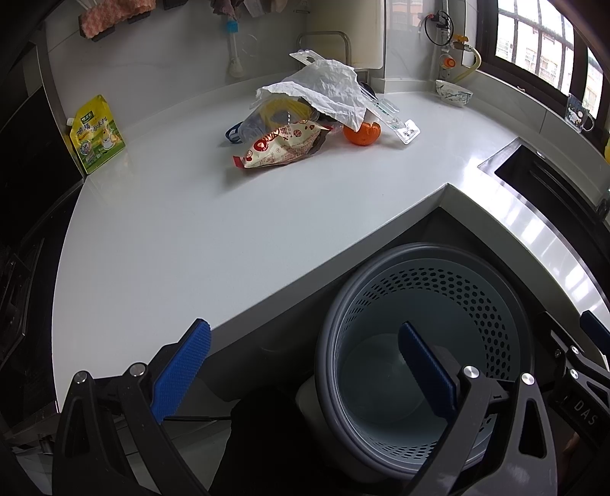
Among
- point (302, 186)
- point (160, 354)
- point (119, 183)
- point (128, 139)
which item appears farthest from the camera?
point (128, 139)

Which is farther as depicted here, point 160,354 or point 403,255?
point 403,255

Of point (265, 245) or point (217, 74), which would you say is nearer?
point (265, 245)

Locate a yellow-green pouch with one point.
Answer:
(98, 132)

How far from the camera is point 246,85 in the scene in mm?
507

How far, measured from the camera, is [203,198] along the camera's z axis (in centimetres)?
22.7

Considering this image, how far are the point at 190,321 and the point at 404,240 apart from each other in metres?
0.246

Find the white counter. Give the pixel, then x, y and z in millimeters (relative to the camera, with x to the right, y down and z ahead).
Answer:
(160, 237), at (-141, -18, 197)

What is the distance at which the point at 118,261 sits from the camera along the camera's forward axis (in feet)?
0.597

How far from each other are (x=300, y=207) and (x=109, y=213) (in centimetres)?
27.1

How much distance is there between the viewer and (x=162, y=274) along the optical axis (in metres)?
0.170

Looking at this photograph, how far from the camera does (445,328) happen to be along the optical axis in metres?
0.320

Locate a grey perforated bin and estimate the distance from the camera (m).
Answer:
(375, 362), 0.338 m

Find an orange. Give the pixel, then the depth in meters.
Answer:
(362,132), 0.257 meters

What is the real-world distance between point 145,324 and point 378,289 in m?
0.259

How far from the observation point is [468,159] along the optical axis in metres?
0.265

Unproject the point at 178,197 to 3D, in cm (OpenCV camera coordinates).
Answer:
(-14.5, -6.7, 23.4)

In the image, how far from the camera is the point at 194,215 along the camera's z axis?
0.211 metres

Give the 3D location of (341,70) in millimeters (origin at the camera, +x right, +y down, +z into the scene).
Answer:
(51, -266, 254)

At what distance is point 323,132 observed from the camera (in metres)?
0.244

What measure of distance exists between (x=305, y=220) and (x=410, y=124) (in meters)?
0.234
